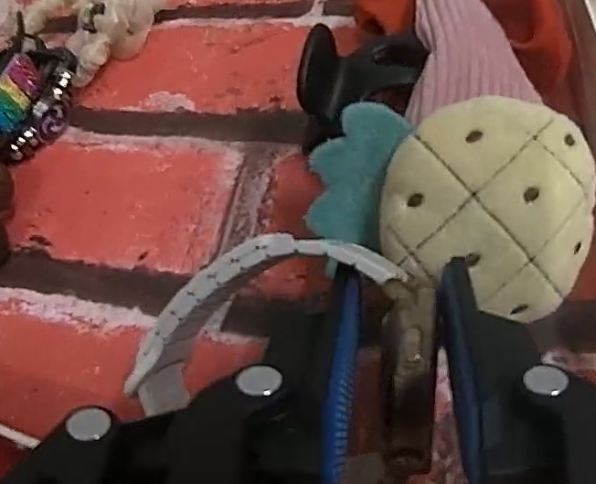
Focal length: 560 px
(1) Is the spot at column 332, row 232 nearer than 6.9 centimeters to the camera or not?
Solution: No
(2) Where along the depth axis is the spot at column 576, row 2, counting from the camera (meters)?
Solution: 0.191 meters
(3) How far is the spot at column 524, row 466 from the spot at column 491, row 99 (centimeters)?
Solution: 9.8 centimeters
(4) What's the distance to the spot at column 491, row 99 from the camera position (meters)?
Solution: 0.135 meters
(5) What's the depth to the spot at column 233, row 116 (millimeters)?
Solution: 221 millimeters
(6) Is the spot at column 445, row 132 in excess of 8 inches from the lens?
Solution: No
